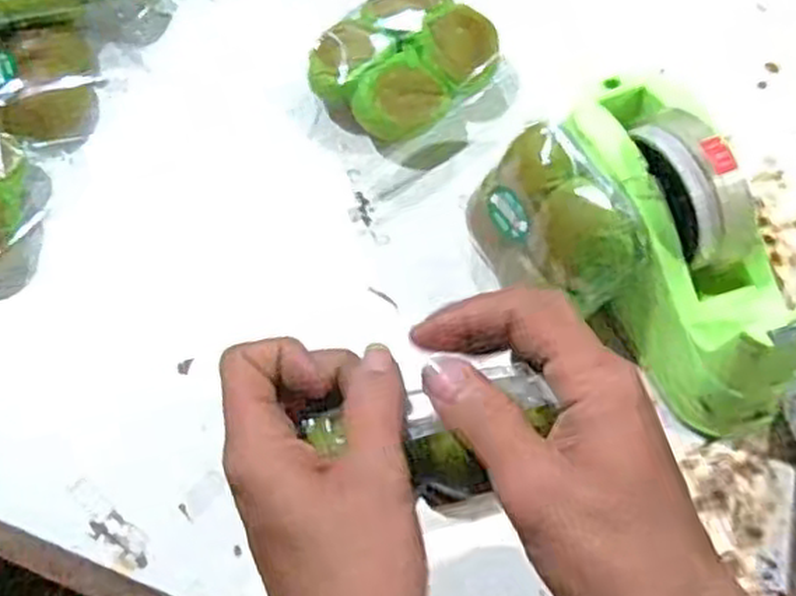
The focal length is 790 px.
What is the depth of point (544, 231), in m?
0.453
